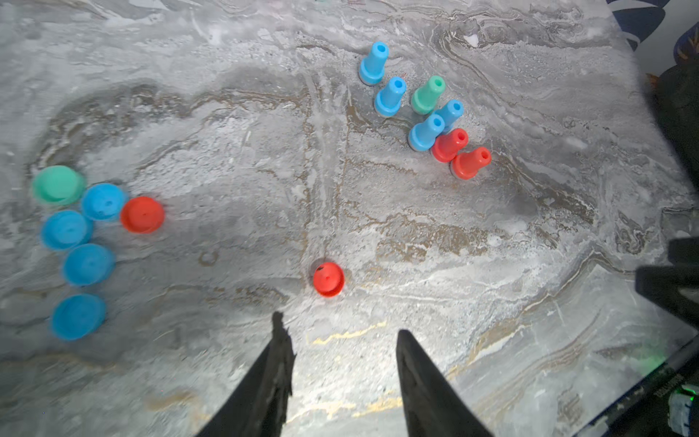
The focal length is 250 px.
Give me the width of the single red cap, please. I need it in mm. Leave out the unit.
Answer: 27
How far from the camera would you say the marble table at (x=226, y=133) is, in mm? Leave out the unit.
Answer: 214
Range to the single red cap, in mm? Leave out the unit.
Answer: 205
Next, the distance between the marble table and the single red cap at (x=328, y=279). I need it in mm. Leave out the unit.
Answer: 148
